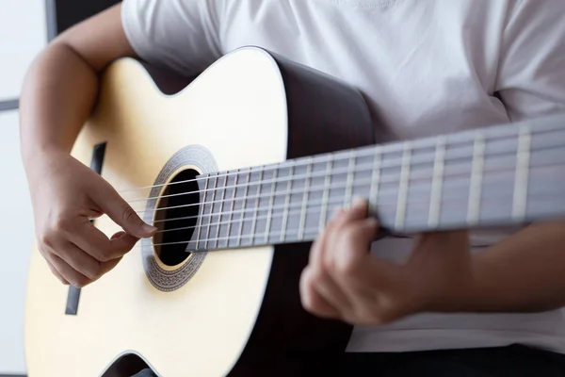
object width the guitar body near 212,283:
36.0 cm.
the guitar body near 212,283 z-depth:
101.4 cm.
